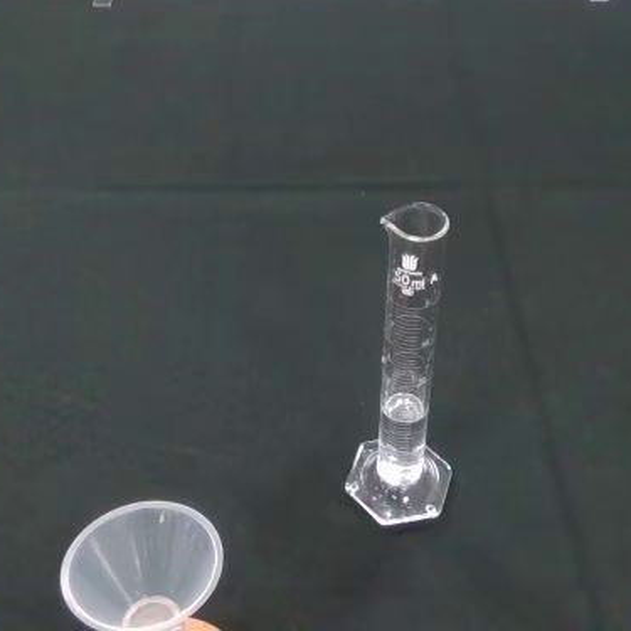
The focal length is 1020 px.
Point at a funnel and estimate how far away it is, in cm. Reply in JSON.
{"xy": [145, 571], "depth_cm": 43.3}
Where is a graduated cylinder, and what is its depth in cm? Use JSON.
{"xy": [408, 365], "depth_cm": 51.8}
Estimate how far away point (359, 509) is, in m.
0.580
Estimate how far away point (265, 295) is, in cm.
71.2
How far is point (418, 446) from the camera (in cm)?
55.9
